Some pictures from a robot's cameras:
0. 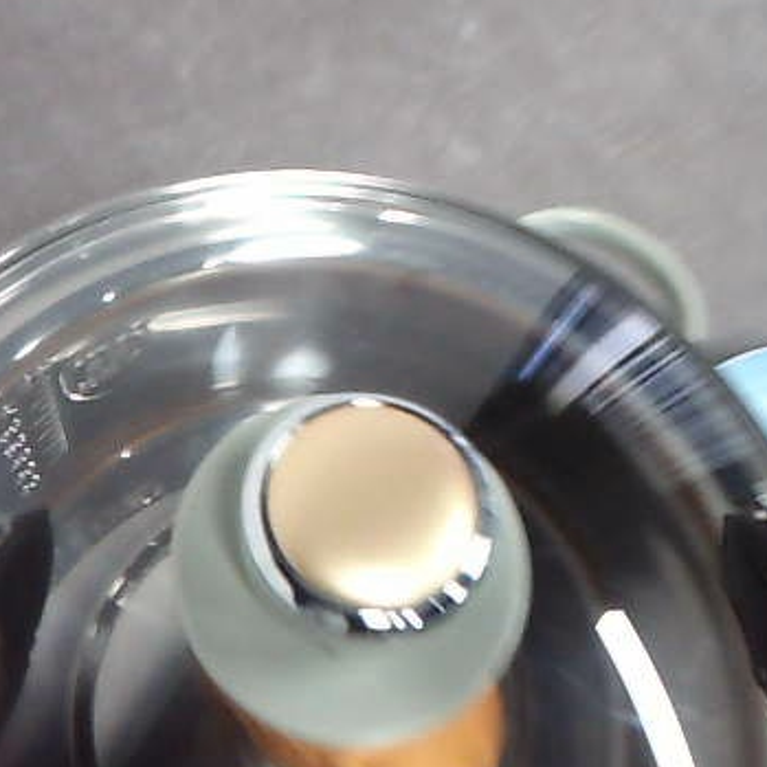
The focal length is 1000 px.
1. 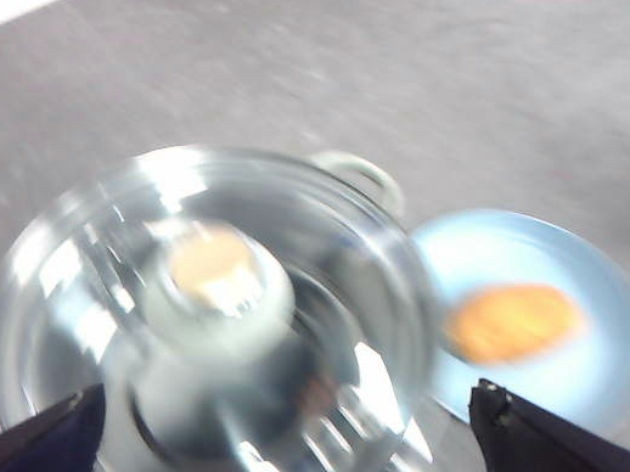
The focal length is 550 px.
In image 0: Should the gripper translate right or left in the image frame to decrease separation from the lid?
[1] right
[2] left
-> 2
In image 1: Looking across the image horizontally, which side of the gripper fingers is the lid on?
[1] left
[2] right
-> 1
